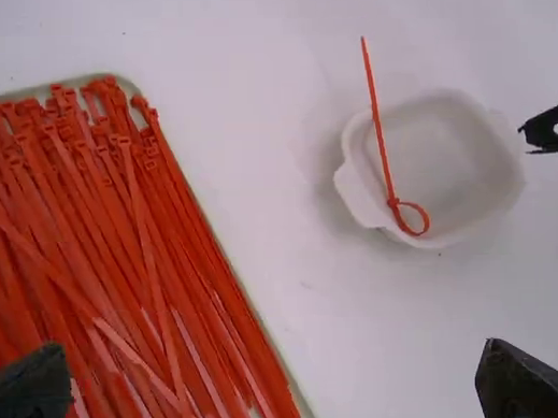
[request] Distance between the surface at column 65, row 235 and the bowl at column 360, row 191 please
[reply] About 22.9 centimetres
[request] How far into the scene is the bowl at column 360, row 191, counting from the camera?
[reply] About 35.2 centimetres
[request] From this vantage point, how far off is the surface at column 65, row 235?
[reply] About 28.9 centimetres
[request] Less than 26 centimetres from the camera: is that where the surface at column 541, row 86 is? (Y/N)
[reply] N
[request] I need to know: is the surface at column 242, row 362 nearer the camera than the surface at column 187, row 143 is? (Y/N)
[reply] Y
